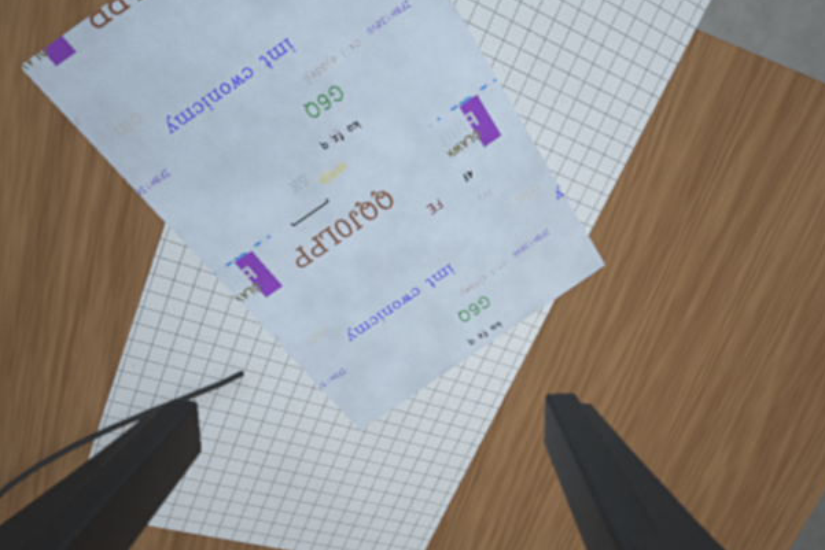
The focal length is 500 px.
### how far should the hand go to the side and up or down to be in front of the sheet of paper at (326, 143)
Answer in mm. Answer in JSON. Positive means right and down.
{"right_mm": -49, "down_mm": -55}

### Give me the side offset to point (228, 542), measured from the fingertips. Answer in mm. Answer in JSON. Count right as positive.
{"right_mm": -136}

### Along the tool's pointing axis, how far past the tip is the sheet of paper? Answer in mm. Answer in JSON.
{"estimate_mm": 209}

### How far in the gripper's pointing direction does point (228, 542) lie beyond the fingertips? Answer in mm. Answer in JSON.
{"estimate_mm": 238}

### For pointing straight at point (228, 542), is the needed shift up or down in the camera frame? Answer in JSON.
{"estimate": "down"}

